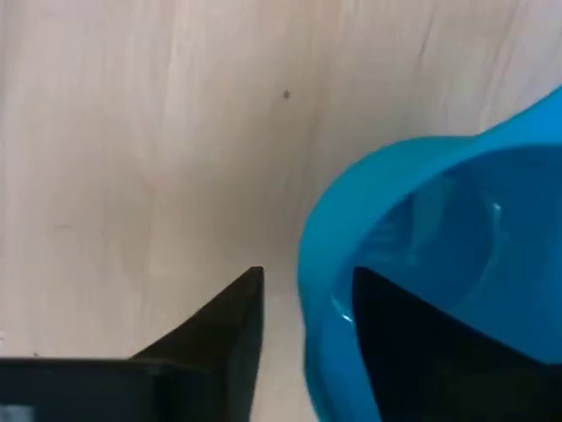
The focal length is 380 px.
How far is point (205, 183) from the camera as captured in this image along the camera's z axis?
0.411 feet

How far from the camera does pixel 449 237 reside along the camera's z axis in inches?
4.86

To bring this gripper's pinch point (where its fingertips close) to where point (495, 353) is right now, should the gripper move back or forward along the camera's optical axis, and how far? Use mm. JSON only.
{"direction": "back", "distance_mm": 49}

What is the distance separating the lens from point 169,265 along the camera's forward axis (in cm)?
13.1

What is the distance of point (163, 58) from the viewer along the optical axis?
116 millimetres

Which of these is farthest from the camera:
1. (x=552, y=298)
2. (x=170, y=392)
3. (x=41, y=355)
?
(x=41, y=355)

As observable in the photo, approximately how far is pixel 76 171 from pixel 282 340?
0.093 meters

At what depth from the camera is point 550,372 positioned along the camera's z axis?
0.130ft

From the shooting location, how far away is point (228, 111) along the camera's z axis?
0.121 metres

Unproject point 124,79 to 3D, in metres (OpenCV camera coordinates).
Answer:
(-0.049, -0.041, 0.116)

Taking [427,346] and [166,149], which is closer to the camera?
[427,346]

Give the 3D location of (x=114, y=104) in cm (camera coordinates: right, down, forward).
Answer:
(-5.2, -3.3, 11.7)

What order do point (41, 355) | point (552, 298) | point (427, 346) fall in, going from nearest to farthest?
point (427, 346) < point (552, 298) < point (41, 355)

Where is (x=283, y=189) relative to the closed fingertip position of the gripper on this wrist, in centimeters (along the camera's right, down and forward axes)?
(-0.6, -2.8, 1.9)

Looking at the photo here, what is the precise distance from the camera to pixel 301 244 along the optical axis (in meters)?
0.120

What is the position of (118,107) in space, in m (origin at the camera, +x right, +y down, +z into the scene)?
(-0.051, -0.033, 0.118)

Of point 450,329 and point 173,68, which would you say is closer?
point 450,329

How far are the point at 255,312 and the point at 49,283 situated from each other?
8.7 centimetres

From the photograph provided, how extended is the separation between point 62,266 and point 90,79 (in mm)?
63

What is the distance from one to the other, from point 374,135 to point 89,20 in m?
0.095

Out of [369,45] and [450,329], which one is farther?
[369,45]

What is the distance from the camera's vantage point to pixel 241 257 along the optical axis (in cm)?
13.2

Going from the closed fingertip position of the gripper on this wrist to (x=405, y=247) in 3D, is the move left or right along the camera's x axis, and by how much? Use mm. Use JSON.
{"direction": "right", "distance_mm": 33}

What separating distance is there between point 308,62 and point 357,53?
0.016 m

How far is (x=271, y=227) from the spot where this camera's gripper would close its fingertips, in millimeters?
28

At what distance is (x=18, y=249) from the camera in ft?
0.410

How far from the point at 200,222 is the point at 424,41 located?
0.305 ft
